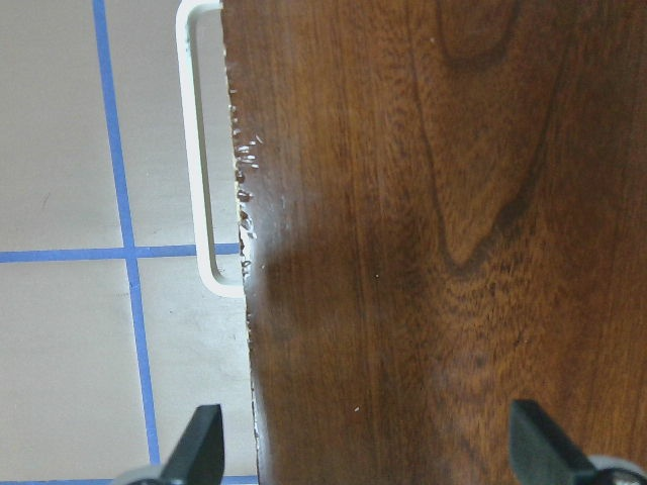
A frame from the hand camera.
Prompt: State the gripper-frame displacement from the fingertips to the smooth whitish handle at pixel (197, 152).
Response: 8.3 centimeters to the left; 9.6 centimeters up; 10.6 centimeters forward

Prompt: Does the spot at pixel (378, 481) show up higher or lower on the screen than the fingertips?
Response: lower

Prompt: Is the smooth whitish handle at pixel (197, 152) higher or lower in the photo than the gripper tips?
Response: higher

